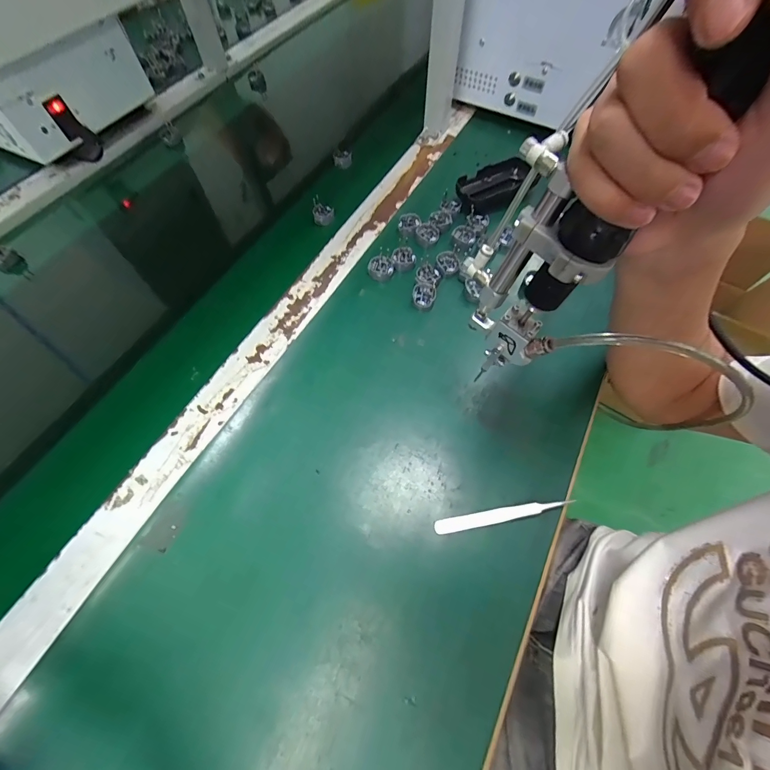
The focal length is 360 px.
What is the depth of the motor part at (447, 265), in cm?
41.0
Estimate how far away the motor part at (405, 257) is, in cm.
41.9
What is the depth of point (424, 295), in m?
0.387
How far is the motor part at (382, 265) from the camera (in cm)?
41.3
